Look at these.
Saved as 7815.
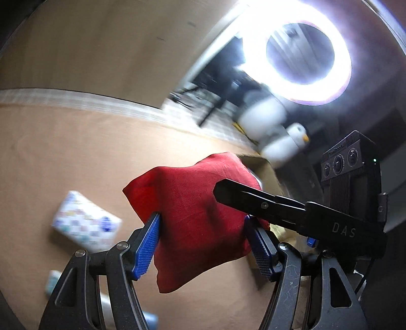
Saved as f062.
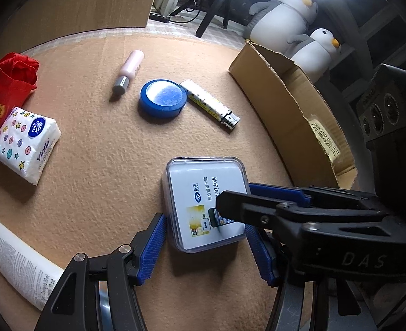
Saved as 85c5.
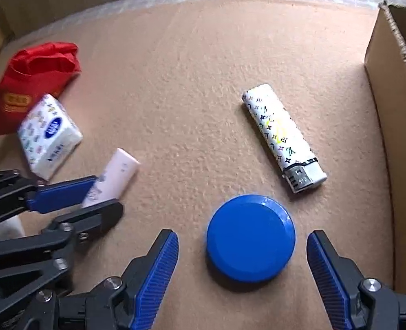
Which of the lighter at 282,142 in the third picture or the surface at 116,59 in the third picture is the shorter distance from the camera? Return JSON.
{"estimate": "lighter at 282,142 in the third picture"}
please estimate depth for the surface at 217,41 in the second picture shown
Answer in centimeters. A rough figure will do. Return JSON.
{"estimate_cm": 31}
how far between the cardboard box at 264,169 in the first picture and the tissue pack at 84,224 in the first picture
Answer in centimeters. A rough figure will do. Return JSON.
{"estimate_cm": 46}
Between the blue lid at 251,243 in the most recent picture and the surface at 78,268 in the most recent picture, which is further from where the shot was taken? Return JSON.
{"estimate": "surface at 78,268 in the most recent picture"}
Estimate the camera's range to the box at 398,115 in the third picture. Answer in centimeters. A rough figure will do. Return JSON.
{"estimate_cm": 11}
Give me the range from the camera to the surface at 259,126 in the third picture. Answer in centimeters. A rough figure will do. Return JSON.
{"estimate_cm": 16}
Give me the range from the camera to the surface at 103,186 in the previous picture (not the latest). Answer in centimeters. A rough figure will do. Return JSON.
{"estimate_cm": 12}
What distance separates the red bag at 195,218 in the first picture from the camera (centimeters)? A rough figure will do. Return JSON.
{"estimate_cm": 12}
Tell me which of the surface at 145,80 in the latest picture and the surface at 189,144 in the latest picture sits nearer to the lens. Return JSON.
{"estimate": "surface at 189,144 in the latest picture"}
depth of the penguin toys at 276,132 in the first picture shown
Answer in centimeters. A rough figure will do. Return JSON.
{"estimate_cm": 49}
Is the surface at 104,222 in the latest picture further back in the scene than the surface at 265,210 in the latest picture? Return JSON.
{"estimate": true}
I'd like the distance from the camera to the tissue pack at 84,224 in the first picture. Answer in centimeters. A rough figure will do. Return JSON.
{"estimate_cm": 14}
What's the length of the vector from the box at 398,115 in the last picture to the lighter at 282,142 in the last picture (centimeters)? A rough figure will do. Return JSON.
{"estimate_cm": 8}
